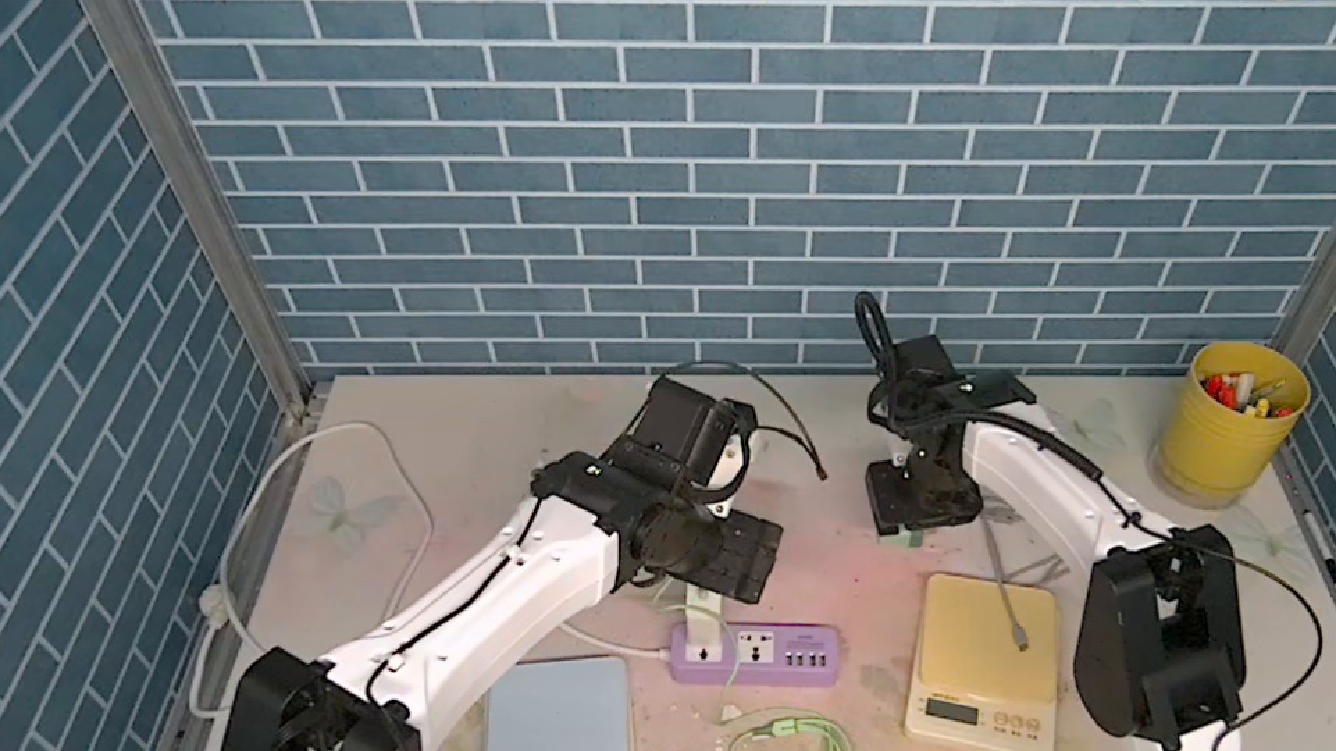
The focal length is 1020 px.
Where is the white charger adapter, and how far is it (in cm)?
(702, 605), 94.0 cm
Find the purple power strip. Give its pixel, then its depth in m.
(752, 651), 0.973 m
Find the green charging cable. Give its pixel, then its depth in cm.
(833, 744), 93.2 cm
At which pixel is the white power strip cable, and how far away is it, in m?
(212, 593), 1.061 m
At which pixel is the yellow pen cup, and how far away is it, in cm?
(1233, 416), 101.9 cm
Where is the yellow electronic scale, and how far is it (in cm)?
(978, 689), 96.2 cm
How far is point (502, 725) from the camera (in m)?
0.93
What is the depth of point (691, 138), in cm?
101.1
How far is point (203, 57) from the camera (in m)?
0.95
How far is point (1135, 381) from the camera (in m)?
1.27
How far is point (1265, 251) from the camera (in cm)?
112.9
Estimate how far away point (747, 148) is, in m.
1.03
